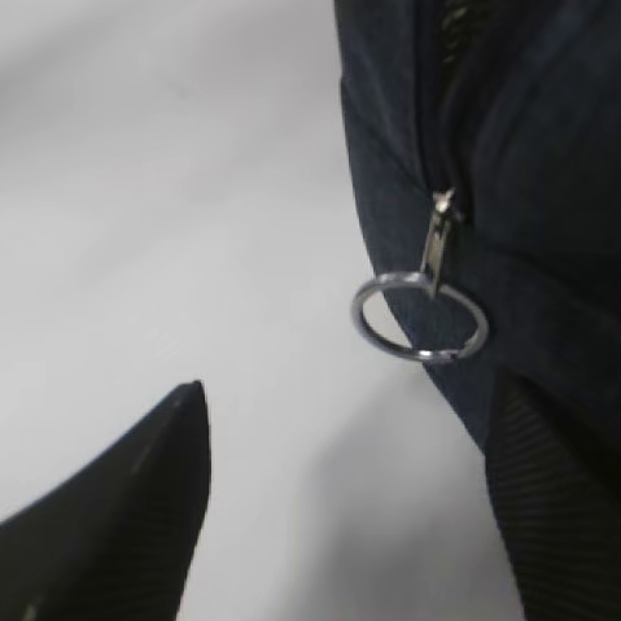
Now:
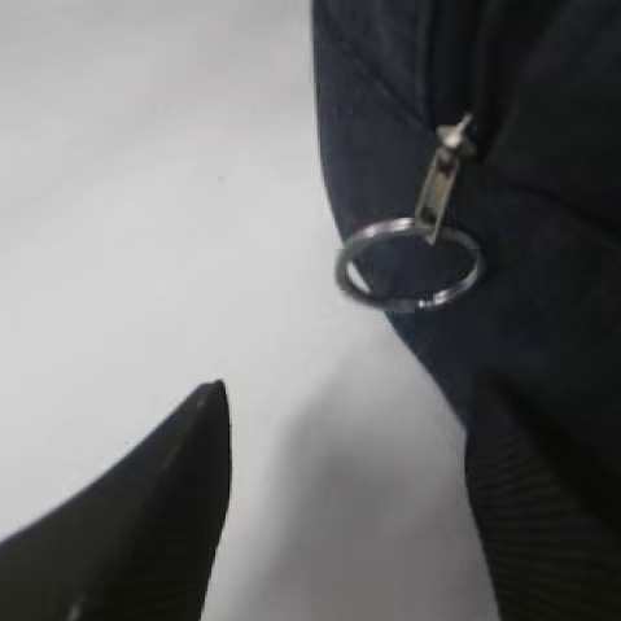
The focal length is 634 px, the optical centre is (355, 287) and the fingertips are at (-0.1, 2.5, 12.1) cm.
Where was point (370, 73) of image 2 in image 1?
[383, 150]
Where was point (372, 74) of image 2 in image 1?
[385, 151]
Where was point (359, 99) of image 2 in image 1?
[378, 170]
